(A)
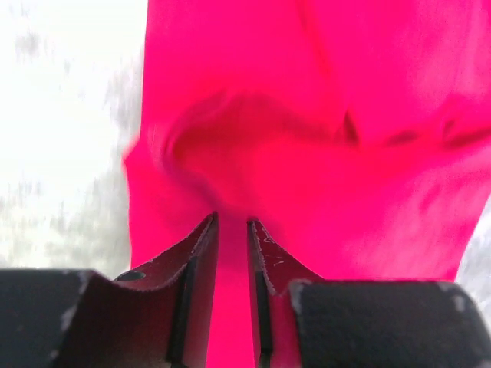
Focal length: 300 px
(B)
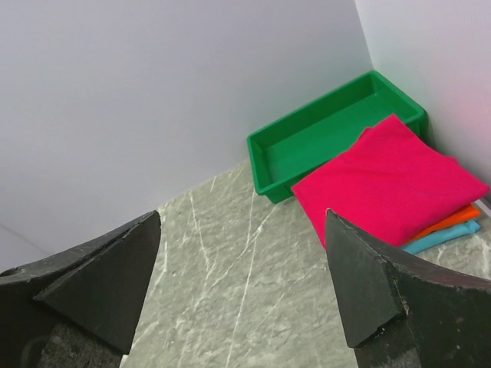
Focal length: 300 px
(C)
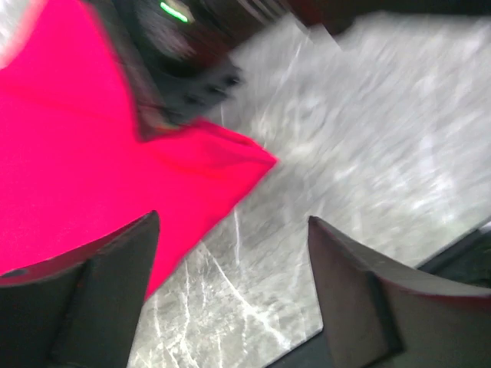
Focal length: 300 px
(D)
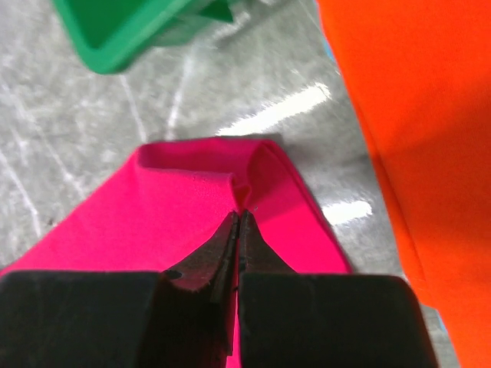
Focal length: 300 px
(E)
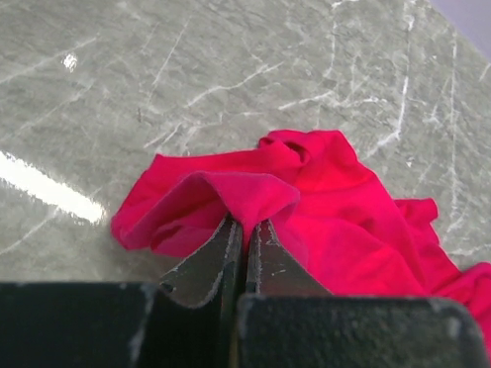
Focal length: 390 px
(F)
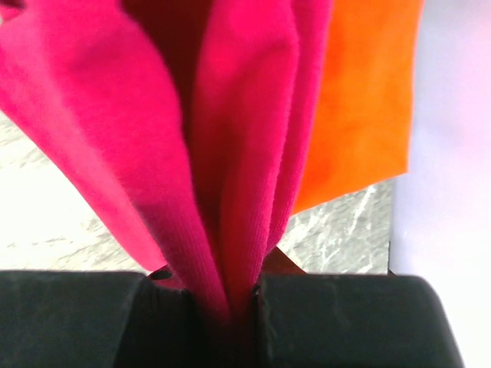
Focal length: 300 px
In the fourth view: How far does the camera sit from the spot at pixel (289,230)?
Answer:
Approximately 19.3 centimetres.
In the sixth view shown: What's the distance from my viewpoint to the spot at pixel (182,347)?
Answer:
Approximately 5.0 centimetres.
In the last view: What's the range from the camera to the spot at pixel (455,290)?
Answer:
Approximately 39.6 centimetres.
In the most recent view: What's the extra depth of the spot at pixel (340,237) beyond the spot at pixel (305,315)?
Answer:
I'd say 35.9 centimetres.
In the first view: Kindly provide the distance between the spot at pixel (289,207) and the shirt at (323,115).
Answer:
~5.8 centimetres
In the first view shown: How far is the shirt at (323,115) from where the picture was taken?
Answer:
16.8 centimetres.
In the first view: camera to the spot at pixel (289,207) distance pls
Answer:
Looks like 18.4 centimetres.
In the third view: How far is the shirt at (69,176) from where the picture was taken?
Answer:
It's 25.0 centimetres away.
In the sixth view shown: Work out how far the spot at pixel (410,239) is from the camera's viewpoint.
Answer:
Close to 44.1 centimetres.
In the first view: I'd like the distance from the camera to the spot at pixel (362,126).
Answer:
It's about 17.6 centimetres away.
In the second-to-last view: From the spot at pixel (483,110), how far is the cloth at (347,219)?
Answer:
They're about 38.4 centimetres apart.
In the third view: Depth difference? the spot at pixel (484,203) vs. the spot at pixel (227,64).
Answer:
The gap is 13.3 centimetres.
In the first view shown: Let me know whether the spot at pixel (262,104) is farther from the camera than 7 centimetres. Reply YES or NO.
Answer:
YES
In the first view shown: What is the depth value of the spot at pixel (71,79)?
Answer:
The spot at pixel (71,79) sits about 13.3 centimetres away.
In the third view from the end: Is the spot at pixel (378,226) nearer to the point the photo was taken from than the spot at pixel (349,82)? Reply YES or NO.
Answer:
NO
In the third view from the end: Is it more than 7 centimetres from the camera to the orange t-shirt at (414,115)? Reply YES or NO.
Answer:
YES
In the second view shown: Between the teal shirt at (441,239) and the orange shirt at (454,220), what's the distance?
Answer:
Approximately 3.4 centimetres.
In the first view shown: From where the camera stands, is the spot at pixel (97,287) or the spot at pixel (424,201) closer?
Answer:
Looks like the spot at pixel (97,287).
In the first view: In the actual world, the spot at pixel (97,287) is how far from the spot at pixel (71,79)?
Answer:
Estimated: 13.1 centimetres.
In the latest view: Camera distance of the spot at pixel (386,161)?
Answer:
The spot at pixel (386,161) sits about 30.4 centimetres away.
